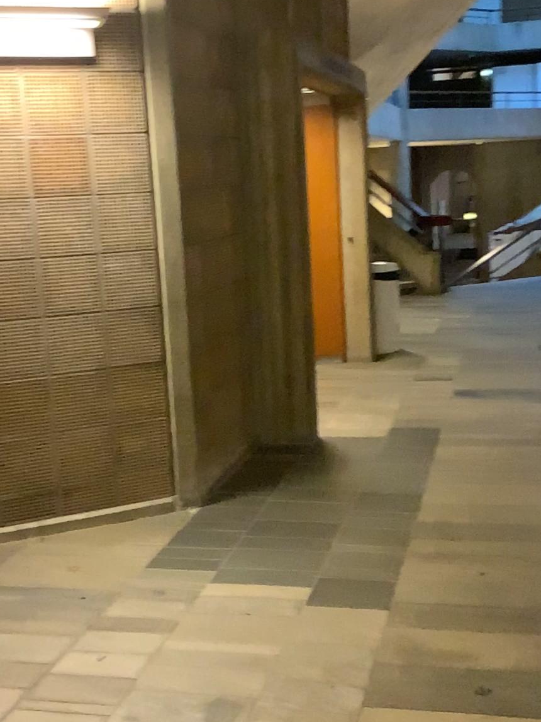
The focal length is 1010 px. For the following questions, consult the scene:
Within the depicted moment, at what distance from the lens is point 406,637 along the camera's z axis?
3252 millimetres

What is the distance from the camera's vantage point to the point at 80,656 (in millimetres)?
3250

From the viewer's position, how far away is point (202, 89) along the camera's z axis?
483 centimetres

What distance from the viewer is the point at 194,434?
15.7ft

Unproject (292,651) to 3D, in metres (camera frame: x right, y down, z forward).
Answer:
(0.07, 0.92, 3.20)

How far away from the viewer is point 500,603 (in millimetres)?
3447

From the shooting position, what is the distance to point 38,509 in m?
4.44

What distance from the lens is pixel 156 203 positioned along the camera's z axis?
4373 millimetres

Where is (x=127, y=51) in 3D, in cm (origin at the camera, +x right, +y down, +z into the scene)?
(-60, -131, 424)

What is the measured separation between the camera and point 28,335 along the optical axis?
4.29m

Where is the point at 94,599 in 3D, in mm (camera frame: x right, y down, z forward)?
(-634, 860, 3678)

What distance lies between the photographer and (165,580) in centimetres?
381
